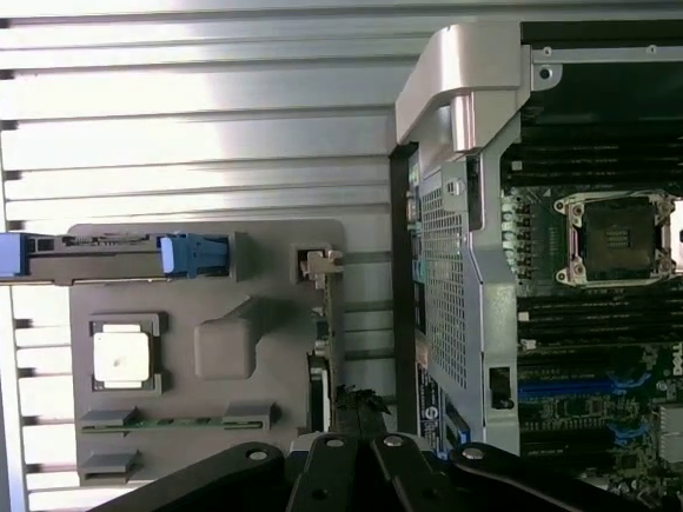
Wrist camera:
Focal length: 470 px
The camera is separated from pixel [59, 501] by 37.3 cm.
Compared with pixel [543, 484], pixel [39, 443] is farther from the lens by 28.1 cm.
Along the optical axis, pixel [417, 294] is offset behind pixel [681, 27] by 13.5 cm.
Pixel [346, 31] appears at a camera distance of 37.5 cm.
